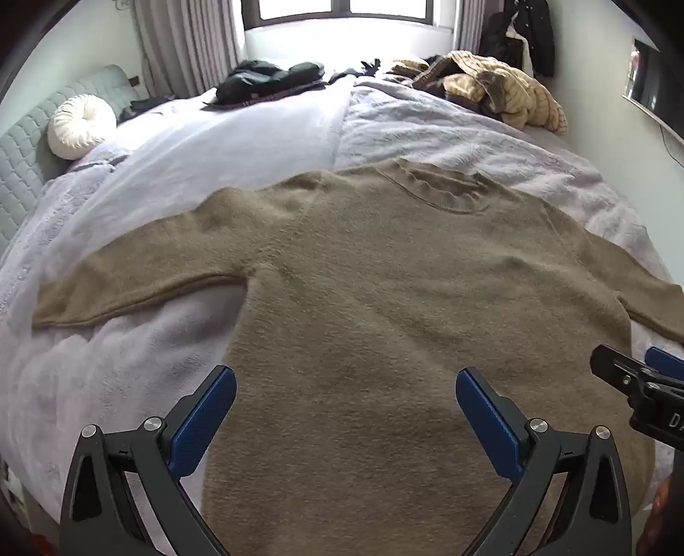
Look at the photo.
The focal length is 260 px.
From where the picture was taken, point <433, 207> is about 28.7 centimeters away.
Along the camera's viewing axis, point <478, 189> is 31.6 centimeters out.
Relative to the camera, point <457, 99> sits at a depth of 53.9 centimeters.
The range from the camera to point <167, 264> is 22.3 centimeters.
Of point <340, 243> and point <214, 419>, nearest the camera position is point <214, 419>.
